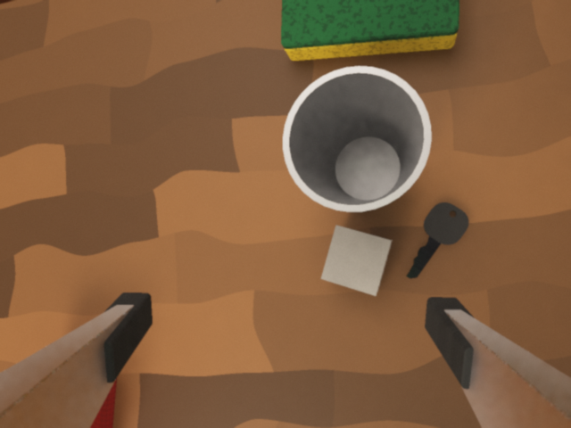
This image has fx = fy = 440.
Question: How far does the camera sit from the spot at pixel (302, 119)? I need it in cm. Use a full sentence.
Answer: From where the picture was taken, the spot at pixel (302, 119) is about 21.3 centimeters away.

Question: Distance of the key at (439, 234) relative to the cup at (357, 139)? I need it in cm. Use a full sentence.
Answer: The 3D distance between the cup at (357, 139) and the key at (439, 234) comes to 7.7 centimeters.

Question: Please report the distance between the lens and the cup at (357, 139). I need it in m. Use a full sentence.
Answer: In camera coordinates, the cup at (357, 139) has a depth of 0.278 meters.

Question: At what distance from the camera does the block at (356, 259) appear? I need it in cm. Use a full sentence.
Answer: The block at (356, 259) appears at a camera distance of 24.7 centimeters.

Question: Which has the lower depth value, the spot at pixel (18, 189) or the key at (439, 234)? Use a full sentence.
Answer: Looking at the spot at pixel (18, 189) and the key at (439, 234), the camera sits closer to the key at (439, 234).

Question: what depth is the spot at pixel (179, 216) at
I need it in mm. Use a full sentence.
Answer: The depth of the spot at pixel (179, 216) is 310 millimeters.

